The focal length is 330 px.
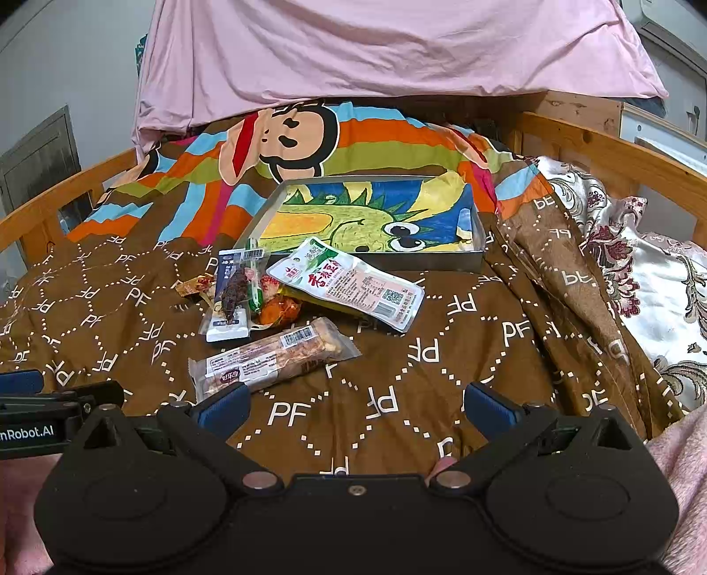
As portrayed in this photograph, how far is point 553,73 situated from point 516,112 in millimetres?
173

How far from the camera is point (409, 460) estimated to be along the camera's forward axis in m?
0.215

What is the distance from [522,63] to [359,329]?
742 millimetres

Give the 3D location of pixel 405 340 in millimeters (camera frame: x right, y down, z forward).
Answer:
(44, 32, 302)

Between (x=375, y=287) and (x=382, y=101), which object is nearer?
(x=375, y=287)

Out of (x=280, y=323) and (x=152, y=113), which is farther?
(x=152, y=113)

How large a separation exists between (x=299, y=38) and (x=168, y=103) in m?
0.434

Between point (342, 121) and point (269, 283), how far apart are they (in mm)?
502

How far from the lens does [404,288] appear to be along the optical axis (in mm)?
377

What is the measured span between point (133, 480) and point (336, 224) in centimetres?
52.0

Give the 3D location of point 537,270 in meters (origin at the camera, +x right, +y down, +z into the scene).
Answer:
(0.217, -0.041, 0.353)

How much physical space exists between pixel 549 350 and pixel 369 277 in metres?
0.211

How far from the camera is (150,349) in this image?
31.5 centimetres

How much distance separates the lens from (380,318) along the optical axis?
0.309 meters

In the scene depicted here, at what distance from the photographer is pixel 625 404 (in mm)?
188

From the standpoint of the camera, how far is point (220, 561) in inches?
1.28

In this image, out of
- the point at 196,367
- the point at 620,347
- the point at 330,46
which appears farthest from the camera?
the point at 330,46

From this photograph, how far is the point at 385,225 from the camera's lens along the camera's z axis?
1.700 ft

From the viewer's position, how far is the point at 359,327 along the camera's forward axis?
33.5 cm

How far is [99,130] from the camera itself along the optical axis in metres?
0.976

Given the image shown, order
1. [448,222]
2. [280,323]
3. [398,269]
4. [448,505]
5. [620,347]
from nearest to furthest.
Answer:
[448,505]
[620,347]
[280,323]
[398,269]
[448,222]

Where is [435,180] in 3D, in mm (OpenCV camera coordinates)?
(146, -230, 570)

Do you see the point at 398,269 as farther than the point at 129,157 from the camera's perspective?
No
